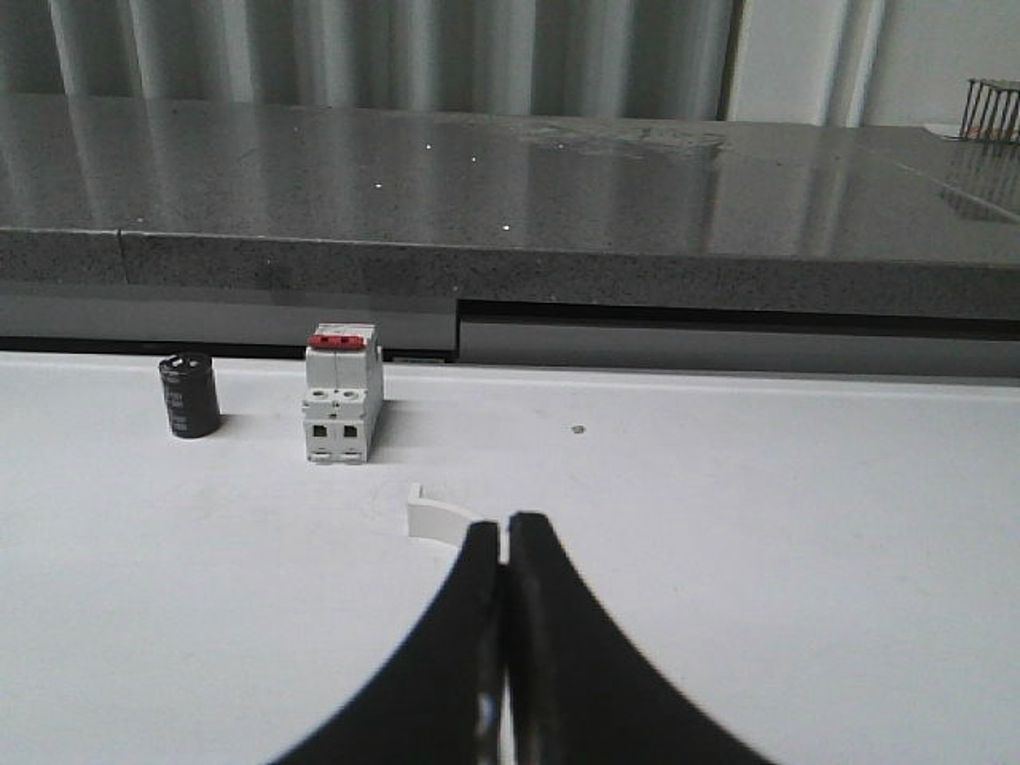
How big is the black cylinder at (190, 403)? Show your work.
Real size ~ 5.3 cm
Endpoints: (183, 352), (196, 437)
Apparent size = sqrt((196 - 183)**2 + (437 - 352)**2) = 86 px
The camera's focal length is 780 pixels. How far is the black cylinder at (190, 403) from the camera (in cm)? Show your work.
Distance = focal length * real size / apparent size = 780 * 5.3 / 86 = 48.1 cm
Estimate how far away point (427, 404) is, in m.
0.54
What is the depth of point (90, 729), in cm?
30.3
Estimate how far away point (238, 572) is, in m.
0.38
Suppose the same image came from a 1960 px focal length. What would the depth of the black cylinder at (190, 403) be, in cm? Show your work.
Distance = focal length * real size / apparent size = 1960 * 5.3 / 86 = 120.8 cm
